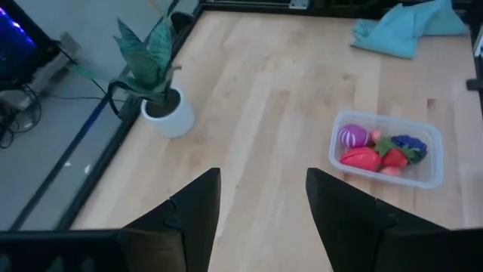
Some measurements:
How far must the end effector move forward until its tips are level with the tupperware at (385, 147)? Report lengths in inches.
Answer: The approach-axis offset between the TCP and the tupperware at (385, 147) is 11.8 inches.
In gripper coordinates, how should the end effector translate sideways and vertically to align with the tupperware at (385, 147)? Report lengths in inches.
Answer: To line the gripper up with the tupperware at (385, 147) in its own frame, it should move 9.3 inches right and 4.2 inches down.
